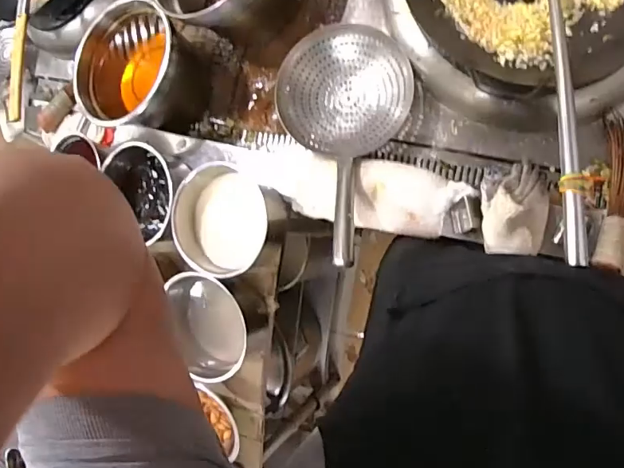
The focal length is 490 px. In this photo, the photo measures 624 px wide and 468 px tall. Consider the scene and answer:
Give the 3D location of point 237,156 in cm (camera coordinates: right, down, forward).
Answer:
(-13.6, -13.2, 86.5)

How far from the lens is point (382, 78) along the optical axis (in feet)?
2.618

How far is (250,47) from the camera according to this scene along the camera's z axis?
916mm

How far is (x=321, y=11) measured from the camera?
862 millimetres

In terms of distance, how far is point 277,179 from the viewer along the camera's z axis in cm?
84.4

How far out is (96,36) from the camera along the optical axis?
808 millimetres

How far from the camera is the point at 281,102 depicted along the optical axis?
0.819 metres

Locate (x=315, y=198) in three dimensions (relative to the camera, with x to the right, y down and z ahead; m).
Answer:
(0.005, -0.059, 0.824)

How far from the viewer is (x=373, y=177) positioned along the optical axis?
2.538ft

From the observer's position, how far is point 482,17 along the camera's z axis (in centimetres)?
65.1

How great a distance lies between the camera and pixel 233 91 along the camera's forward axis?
2.983 feet

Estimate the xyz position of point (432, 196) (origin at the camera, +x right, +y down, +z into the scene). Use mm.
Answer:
(186, -57, 736)
